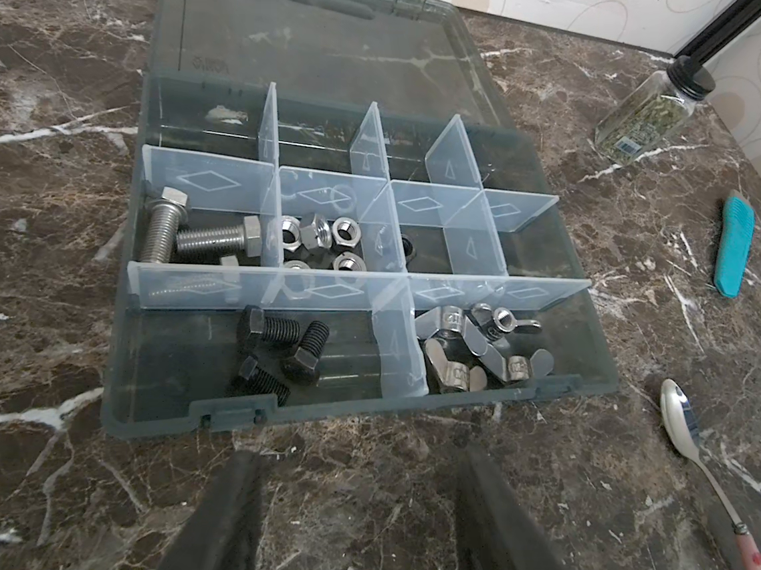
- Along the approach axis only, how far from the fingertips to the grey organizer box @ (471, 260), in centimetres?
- 21.4 centimetres forward.
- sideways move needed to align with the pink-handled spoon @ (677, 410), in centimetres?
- Roughly 24.5 centimetres to the right.
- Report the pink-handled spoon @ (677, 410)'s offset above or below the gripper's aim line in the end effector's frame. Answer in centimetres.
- You'd move 18.5 centimetres down.
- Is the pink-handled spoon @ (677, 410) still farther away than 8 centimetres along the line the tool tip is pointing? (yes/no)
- yes
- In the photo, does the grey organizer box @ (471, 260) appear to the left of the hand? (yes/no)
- no
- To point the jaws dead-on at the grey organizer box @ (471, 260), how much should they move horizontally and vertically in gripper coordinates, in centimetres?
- The gripper should go 8.5 centimetres to the right and 8.0 centimetres down.
